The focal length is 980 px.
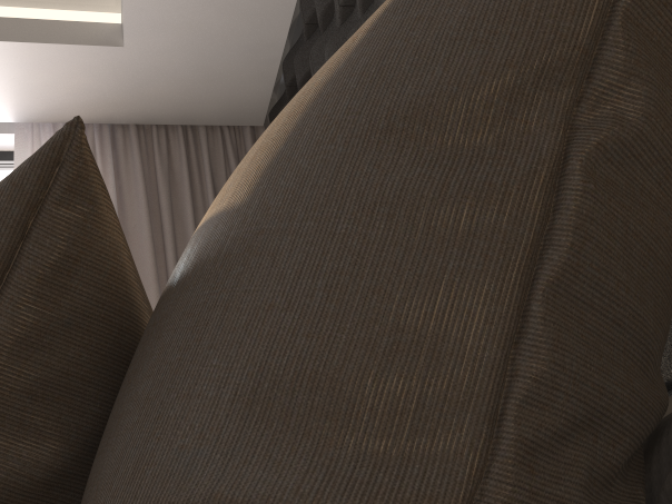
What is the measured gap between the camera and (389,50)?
502 mm

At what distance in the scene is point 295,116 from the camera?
533 mm

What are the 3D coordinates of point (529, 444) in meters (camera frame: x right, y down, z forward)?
(0.08, 0.08, 0.42)

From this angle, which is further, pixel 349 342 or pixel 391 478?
pixel 349 342

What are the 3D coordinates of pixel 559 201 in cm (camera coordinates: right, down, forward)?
(10, -2, 46)

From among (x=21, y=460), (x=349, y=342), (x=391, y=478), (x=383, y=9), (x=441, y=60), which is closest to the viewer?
(x=391, y=478)

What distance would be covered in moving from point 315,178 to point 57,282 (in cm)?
19

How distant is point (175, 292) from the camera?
538mm

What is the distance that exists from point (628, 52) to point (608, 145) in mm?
49

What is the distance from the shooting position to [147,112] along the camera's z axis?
3.70 metres

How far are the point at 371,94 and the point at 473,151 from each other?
6 cm

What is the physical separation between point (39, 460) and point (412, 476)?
0.92 feet

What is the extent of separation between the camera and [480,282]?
438 mm

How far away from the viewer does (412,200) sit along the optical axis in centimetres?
46

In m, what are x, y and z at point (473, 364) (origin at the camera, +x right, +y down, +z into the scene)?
(0.06, 0.05, 0.43)

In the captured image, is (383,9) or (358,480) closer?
(358,480)

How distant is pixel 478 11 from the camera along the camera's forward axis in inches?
19.1

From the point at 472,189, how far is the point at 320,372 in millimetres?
110

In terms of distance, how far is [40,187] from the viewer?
1.91 ft

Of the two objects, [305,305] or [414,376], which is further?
[305,305]

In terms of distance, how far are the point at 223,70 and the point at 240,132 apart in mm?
507

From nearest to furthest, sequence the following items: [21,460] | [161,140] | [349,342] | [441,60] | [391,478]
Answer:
[391,478], [349,342], [441,60], [21,460], [161,140]

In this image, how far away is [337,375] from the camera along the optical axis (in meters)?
0.43
